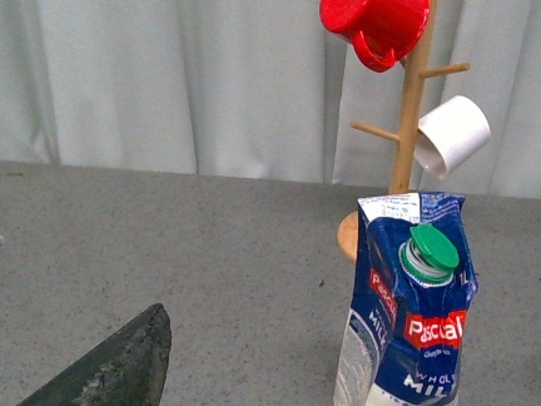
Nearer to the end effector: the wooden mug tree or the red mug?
the red mug
